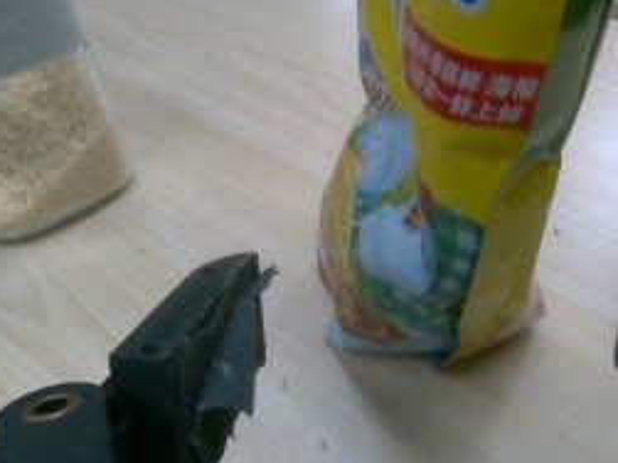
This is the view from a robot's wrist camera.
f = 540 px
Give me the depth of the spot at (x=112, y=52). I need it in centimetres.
approx. 39.0 cm
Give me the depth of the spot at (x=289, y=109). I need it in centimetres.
approx. 30.9 cm
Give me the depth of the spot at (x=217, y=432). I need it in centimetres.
approx. 7.5 cm
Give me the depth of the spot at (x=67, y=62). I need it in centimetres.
approx. 22.4 cm
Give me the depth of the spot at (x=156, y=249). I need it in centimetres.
approx. 23.4 cm
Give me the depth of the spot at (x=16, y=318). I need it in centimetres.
approx. 21.5 cm
